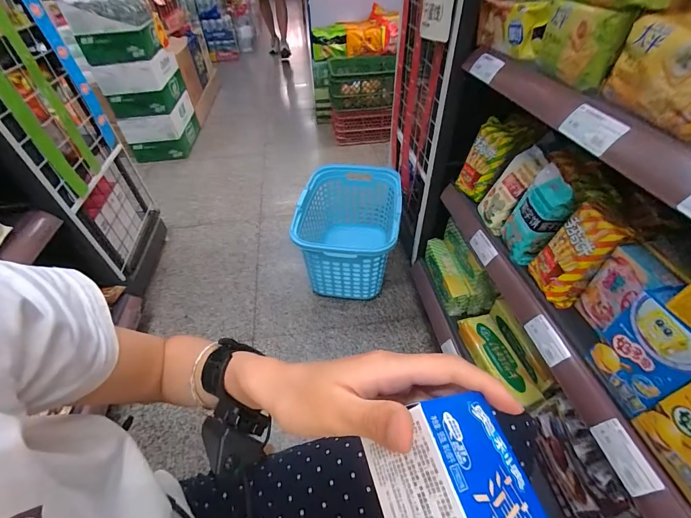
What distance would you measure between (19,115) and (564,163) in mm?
1081

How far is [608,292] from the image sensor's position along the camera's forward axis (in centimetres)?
47.2

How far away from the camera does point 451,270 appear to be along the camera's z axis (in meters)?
0.88

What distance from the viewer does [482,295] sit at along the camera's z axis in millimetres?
815

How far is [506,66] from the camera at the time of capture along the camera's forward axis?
1.771ft

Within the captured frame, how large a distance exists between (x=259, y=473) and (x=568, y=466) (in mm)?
489

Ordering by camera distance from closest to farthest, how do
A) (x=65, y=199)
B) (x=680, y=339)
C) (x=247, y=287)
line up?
(x=680, y=339) → (x=65, y=199) → (x=247, y=287)

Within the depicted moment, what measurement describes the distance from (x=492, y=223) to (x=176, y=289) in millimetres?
1002

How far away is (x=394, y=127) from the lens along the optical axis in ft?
3.56

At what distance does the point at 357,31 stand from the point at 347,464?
1.99 metres

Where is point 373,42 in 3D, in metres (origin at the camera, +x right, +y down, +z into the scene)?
(0.148, -1.163, 1.756)

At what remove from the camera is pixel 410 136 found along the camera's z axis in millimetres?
948

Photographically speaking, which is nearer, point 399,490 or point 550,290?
point 399,490

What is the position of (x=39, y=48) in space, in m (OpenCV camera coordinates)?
(-0.769, -0.529, 0.823)

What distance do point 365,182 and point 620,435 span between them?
96.2 centimetres

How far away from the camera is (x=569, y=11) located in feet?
1.35

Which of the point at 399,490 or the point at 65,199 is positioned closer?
the point at 399,490

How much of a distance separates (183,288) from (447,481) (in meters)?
1.15

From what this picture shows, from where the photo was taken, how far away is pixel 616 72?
0.37 meters

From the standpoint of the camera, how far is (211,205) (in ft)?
4.94

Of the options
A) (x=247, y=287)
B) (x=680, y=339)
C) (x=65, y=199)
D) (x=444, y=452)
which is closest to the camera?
(x=444, y=452)

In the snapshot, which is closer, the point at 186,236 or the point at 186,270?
the point at 186,270

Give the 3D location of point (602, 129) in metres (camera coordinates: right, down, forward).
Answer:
(0.291, -0.147, 0.372)
